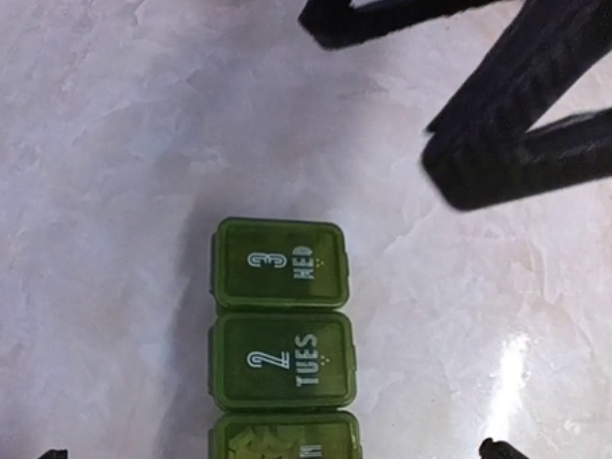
Question: Quick one: depth of the point at (462,7)? Answer in cm. Format: JSON
Answer: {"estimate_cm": 13.3}

Question: What is the distance between the camera and the point at (27,237)? Answer in cm. Format: JSON
Answer: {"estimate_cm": 15.8}

Question: What is the depth value of the point at (562,257)? Answer in cm. Format: JSON
Answer: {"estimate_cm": 18.9}

Question: How much distance separates the camera from the point at (533,412)? Answer in cm. Format: JSON
Answer: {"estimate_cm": 15.6}

Question: Next: the point at (525,302) or the point at (476,150), which is closer to the camera? Format: JSON
Answer: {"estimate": "point at (476,150)"}

Question: Judge whether the point at (392,343) lies more than 30 centimetres away from the camera. Format: JSON
Answer: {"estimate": false}

